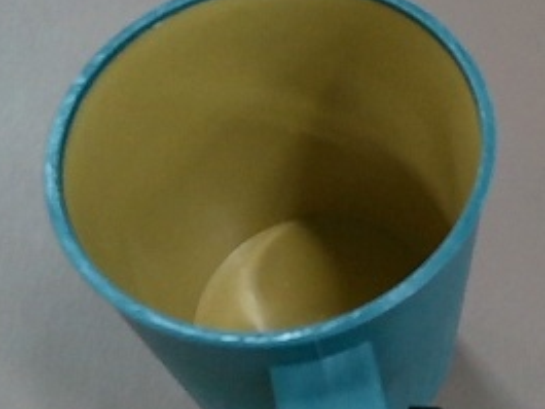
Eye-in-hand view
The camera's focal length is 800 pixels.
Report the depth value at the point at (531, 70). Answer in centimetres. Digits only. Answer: 29.6
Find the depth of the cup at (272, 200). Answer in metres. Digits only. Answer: 0.220
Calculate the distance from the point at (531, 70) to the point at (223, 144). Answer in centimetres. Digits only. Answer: 15.6
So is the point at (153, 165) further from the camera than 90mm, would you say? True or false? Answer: true
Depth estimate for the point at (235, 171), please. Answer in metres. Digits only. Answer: 0.203
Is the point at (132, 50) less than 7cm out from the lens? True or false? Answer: false
